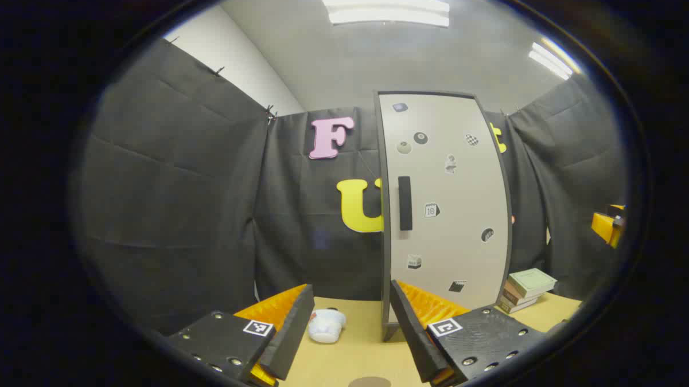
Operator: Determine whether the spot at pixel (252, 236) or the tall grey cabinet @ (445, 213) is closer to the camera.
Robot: the tall grey cabinet @ (445, 213)
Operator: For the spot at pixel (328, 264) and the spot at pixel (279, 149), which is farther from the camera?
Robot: the spot at pixel (279, 149)
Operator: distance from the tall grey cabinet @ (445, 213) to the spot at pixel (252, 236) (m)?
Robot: roughly 1.141 metres
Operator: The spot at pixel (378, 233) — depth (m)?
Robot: roughly 1.004 metres
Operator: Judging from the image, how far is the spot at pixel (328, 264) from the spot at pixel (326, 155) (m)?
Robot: roughly 0.803 metres
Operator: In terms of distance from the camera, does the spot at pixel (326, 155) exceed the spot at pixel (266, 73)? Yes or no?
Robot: no
